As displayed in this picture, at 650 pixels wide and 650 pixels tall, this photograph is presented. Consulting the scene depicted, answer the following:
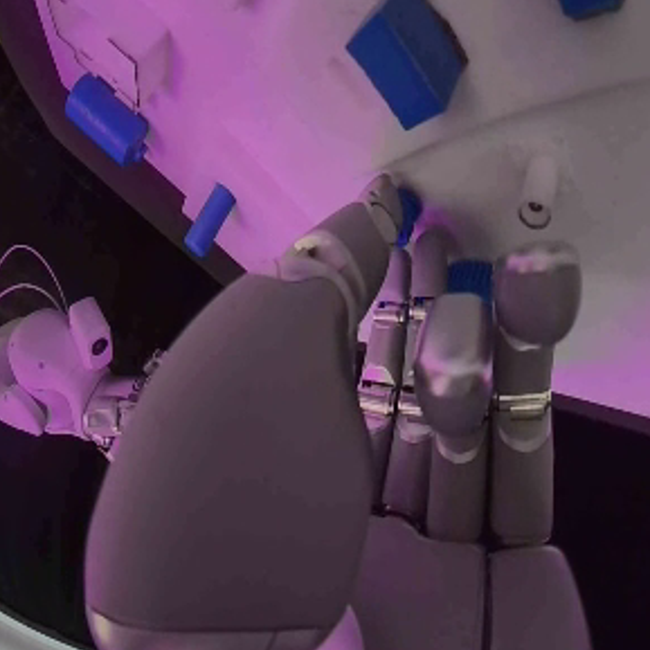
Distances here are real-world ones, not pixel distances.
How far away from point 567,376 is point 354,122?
0.544 ft

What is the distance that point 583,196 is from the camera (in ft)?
0.223

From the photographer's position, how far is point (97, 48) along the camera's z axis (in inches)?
4.13

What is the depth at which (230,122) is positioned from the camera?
0.141 metres

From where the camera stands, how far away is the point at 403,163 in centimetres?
10.5

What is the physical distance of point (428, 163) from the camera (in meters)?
0.098

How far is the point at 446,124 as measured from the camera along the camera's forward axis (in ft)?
0.243

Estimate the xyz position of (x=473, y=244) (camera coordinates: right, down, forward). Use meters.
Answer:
(0.062, -0.027, 0.117)

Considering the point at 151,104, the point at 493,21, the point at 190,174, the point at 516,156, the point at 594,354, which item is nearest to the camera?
the point at 493,21

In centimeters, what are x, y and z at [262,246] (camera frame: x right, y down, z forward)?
(-5.0, -5.1, 24.0)

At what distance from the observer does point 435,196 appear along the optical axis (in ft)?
0.360

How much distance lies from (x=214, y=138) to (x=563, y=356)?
0.719 feet

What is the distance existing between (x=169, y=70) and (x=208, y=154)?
0.177ft

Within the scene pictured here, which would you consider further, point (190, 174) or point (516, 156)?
point (190, 174)

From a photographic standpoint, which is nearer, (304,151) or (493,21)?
(493,21)

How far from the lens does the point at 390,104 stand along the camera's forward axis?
60 millimetres

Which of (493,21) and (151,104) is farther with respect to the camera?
(151,104)

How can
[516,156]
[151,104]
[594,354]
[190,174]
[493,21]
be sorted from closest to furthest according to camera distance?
[493,21]
[516,156]
[594,354]
[151,104]
[190,174]

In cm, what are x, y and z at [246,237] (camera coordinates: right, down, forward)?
(-6.3, -5.7, 23.7)

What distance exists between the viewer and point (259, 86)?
0.110 meters

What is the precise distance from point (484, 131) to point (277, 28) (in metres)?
0.069

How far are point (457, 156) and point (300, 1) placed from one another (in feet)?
0.200

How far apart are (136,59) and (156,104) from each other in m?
0.071
